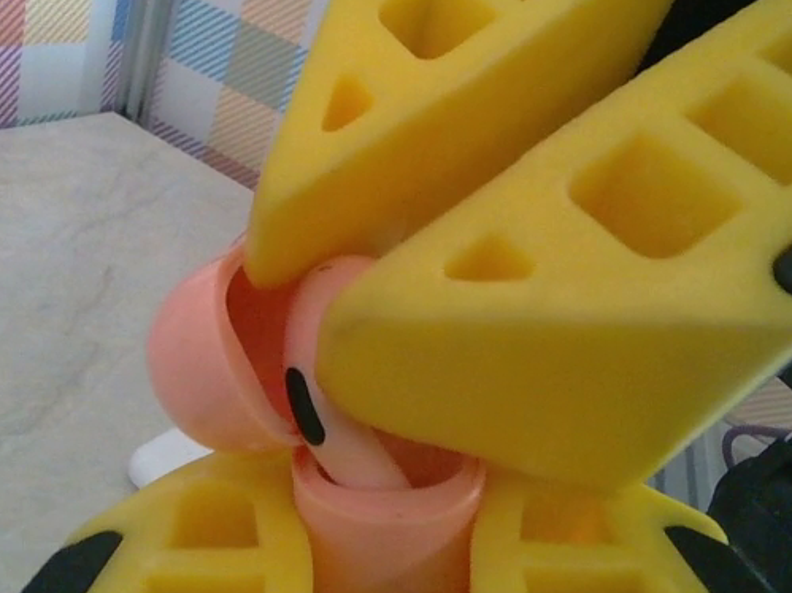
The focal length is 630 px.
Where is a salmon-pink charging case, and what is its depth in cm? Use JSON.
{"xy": [215, 349], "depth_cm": 5.6}
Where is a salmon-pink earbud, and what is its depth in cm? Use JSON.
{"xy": [349, 452], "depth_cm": 6.0}
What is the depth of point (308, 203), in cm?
5.6
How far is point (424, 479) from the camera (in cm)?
6.3
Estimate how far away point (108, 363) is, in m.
0.432
